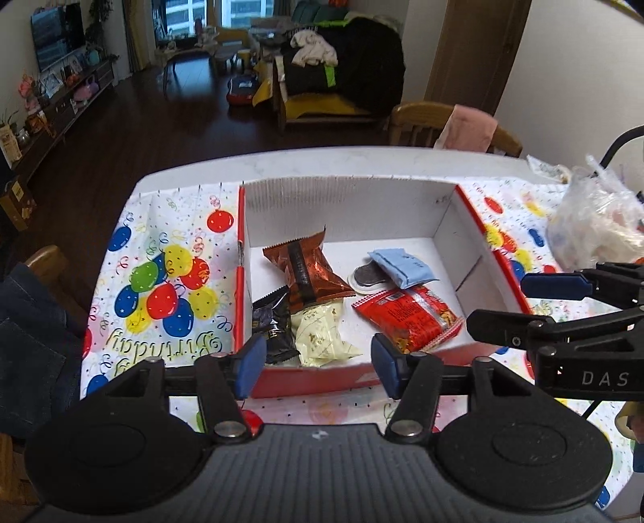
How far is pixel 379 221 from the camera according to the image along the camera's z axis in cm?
40.2

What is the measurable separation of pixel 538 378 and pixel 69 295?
0.669 meters

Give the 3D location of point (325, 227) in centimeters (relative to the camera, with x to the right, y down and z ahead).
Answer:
(0.8, -5.4, 39.4)

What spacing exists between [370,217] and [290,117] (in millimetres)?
1746

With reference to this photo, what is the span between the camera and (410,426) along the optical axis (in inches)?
2.39

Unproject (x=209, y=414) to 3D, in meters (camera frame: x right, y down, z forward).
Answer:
(-0.027, 0.036, 0.065)

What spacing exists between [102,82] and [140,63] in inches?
35.20

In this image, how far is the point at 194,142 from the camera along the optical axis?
188.2 cm

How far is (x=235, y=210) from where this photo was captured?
44.6 centimetres

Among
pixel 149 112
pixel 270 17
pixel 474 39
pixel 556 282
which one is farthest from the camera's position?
pixel 270 17

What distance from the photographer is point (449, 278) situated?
15.67 inches

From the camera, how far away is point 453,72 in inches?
71.23

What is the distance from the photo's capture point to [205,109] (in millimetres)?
2220

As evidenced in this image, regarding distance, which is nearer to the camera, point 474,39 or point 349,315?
point 349,315

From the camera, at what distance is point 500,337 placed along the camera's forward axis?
142 mm

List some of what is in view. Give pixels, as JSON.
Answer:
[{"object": "clear wrapper", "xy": [368, 278]}]

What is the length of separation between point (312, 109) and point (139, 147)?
4.299 feet

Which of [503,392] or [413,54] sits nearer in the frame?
[503,392]
